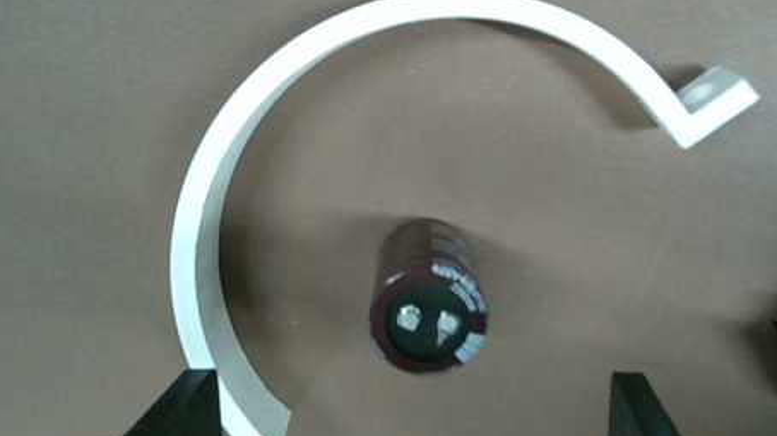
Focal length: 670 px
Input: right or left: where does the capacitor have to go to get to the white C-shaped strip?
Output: Left.
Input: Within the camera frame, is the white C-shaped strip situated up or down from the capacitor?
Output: Up.
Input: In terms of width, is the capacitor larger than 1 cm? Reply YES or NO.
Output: YES.
